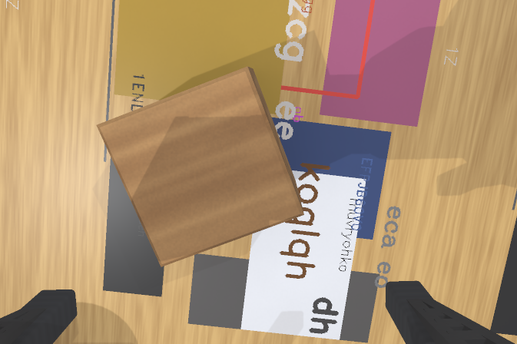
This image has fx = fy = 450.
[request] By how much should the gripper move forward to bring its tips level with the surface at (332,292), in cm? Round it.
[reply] Approximately 6 cm
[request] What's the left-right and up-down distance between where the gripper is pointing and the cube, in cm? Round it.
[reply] Left 1 cm, up 3 cm
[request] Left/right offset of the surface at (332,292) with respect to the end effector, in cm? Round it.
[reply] Right 3 cm
